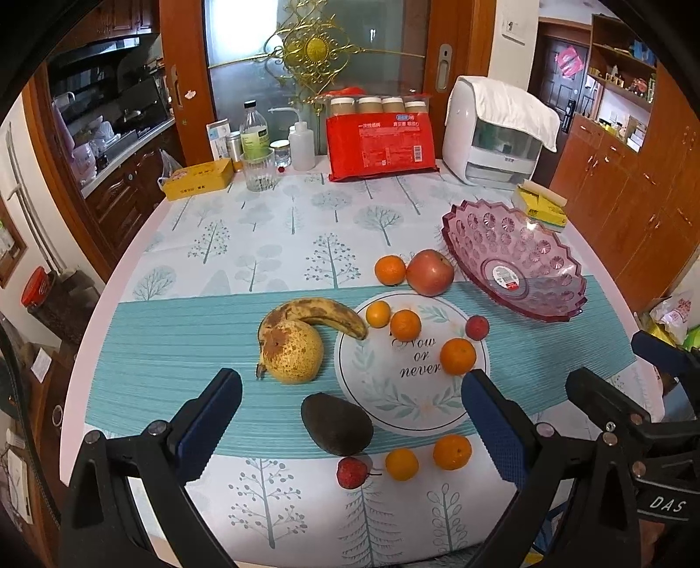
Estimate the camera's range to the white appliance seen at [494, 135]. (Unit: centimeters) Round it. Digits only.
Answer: 50
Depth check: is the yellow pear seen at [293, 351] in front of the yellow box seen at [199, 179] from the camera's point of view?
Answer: Yep
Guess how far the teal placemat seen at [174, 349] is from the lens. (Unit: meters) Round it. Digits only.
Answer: 0.32
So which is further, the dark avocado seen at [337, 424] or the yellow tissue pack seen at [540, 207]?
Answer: yellow tissue pack
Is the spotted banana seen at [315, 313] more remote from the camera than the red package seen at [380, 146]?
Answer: Nope
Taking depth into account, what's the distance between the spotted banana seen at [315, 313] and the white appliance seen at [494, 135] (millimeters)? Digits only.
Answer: 603
